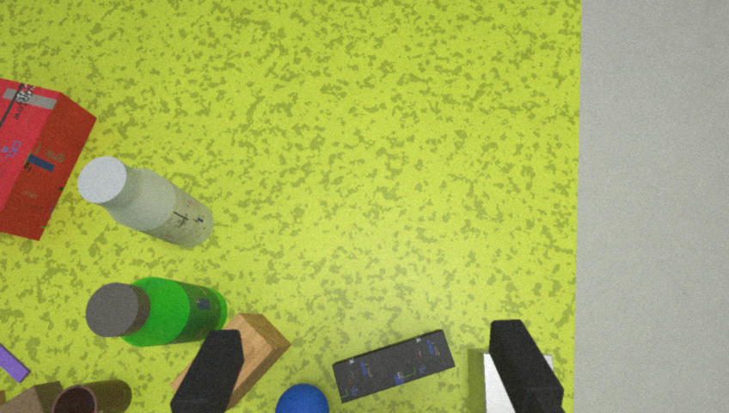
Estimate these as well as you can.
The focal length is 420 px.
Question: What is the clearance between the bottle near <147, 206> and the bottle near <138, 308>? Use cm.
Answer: approx. 3.6 centimetres

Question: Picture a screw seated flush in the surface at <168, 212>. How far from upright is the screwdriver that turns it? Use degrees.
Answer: approx. 90 deg

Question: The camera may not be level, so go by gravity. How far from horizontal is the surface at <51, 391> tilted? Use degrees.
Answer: approx. 90 deg

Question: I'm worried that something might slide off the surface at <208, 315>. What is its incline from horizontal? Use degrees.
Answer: approx. 90 deg

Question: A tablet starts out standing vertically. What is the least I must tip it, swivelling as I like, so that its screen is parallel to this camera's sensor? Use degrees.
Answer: approx. 74 deg

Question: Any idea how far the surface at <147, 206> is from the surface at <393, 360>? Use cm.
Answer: approx. 20.5 centimetres

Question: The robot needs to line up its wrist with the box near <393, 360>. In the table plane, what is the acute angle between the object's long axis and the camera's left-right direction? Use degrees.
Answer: approx. 17 deg

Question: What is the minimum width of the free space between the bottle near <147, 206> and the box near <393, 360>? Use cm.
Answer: approx. 15.3 centimetres

